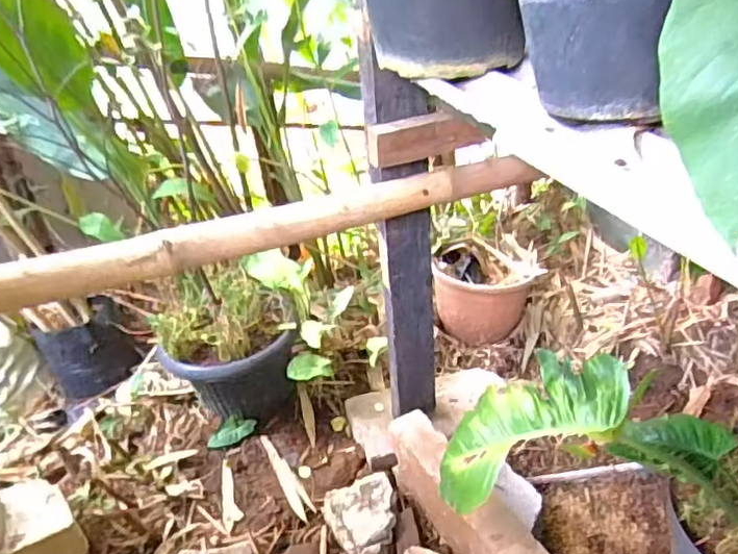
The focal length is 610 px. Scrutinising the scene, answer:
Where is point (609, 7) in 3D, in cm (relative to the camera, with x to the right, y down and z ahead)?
(20.5, -22.2, 51.9)

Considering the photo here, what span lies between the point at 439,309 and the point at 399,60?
84.5 centimetres

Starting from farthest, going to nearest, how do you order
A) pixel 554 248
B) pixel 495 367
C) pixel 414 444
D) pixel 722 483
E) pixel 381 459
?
1. pixel 554 248
2. pixel 495 367
3. pixel 381 459
4. pixel 414 444
5. pixel 722 483

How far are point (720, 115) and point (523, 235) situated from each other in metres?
1.67

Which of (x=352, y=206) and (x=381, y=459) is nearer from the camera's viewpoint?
(x=352, y=206)

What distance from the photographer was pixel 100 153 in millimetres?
1338

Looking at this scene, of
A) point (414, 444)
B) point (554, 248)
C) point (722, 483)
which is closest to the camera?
point (722, 483)

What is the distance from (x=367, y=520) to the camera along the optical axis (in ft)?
3.49

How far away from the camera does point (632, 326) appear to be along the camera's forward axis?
146.4 cm

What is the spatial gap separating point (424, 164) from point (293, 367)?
48.7cm

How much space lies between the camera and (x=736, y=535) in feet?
2.42

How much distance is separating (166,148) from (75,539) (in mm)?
951

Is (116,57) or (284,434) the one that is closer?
(284,434)

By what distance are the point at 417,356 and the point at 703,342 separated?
76.4 cm

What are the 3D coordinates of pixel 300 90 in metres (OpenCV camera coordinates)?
(-0.157, -0.459, 1.656)

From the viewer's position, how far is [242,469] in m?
1.25

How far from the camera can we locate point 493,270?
1.58 meters

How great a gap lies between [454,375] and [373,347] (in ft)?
0.76

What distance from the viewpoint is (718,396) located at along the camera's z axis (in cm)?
128.7

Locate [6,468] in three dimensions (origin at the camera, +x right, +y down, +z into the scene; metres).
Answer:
(-0.751, 0.414, 1.358)

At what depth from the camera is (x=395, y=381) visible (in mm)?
1230

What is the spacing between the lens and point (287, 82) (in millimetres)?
1620

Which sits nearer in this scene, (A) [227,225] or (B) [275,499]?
(A) [227,225]
